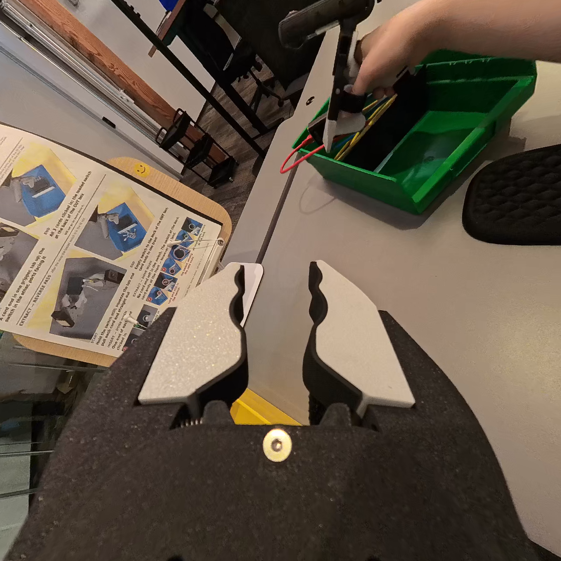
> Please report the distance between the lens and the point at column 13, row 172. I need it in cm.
Looks like 35.4 centimeters.
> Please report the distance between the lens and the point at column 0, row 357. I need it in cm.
Looks like 289.9 centimeters.
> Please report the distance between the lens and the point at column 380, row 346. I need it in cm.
Looks like 7.7 centimeters.
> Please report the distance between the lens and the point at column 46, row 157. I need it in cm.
Looks like 36.5 centimeters.
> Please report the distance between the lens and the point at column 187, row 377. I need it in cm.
Looks like 6.7 centimeters.
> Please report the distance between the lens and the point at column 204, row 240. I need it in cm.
Looks like 44.2 centimeters.
